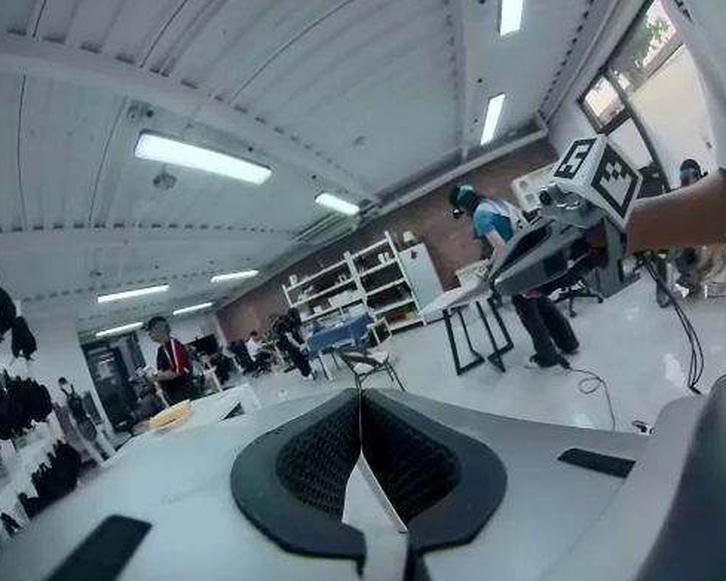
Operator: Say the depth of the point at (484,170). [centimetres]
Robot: 391 centimetres or so.
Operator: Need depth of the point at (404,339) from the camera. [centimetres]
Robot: Depth: 405 centimetres.
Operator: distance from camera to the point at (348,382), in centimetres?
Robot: The depth is 314 centimetres.
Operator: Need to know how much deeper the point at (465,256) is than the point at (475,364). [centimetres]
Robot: It's 220 centimetres farther away.
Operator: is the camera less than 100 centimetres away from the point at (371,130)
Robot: no
